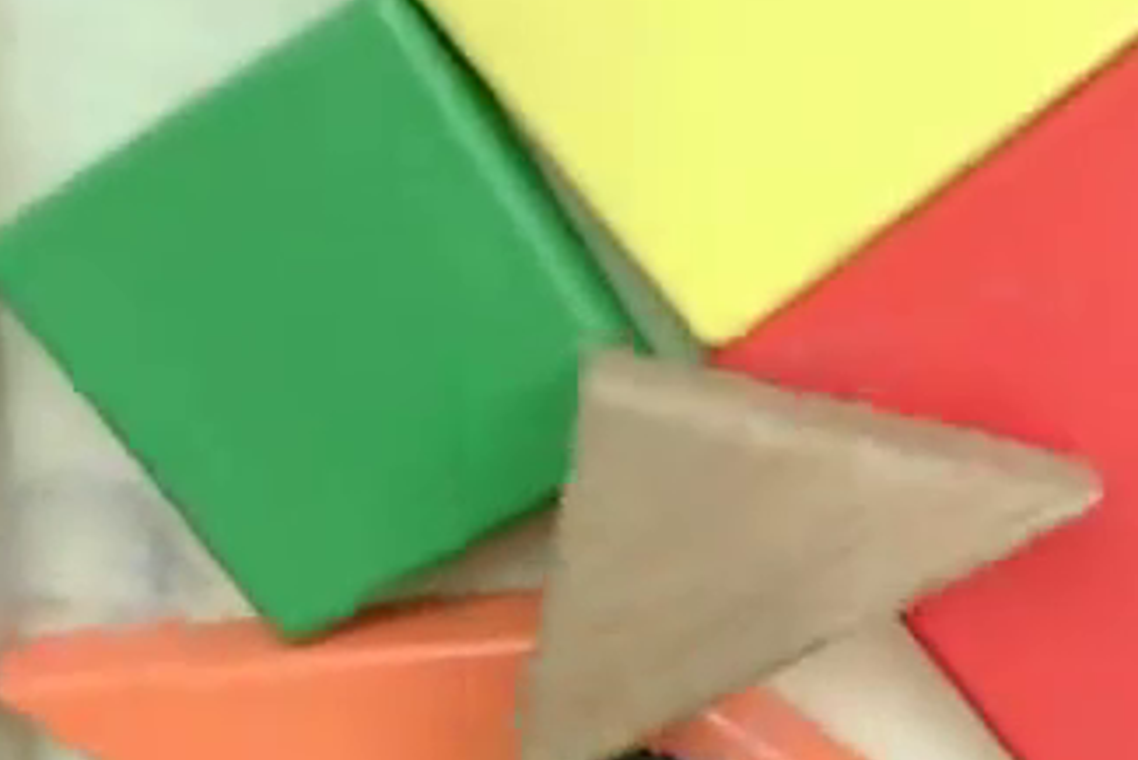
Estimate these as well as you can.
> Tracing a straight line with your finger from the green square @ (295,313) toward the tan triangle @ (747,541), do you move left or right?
right
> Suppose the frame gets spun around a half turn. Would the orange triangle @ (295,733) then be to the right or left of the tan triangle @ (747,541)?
right
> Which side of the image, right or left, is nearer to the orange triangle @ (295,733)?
left
